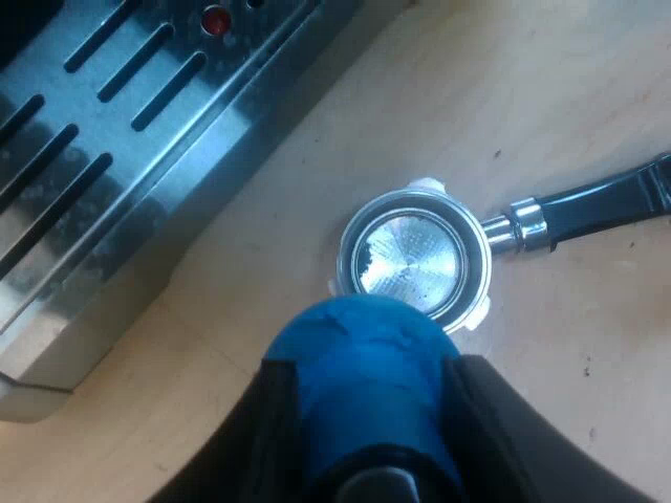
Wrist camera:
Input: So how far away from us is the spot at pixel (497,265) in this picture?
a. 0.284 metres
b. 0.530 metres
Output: a
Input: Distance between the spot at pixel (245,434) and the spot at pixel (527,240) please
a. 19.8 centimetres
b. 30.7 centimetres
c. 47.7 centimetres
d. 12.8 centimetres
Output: a
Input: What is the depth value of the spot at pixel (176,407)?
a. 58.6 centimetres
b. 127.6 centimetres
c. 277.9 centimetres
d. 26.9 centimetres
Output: d
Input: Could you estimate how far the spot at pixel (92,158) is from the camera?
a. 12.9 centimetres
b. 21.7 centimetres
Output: b
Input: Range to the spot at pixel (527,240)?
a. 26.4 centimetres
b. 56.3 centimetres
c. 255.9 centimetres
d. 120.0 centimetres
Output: a
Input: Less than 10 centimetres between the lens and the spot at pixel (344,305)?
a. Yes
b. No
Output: b
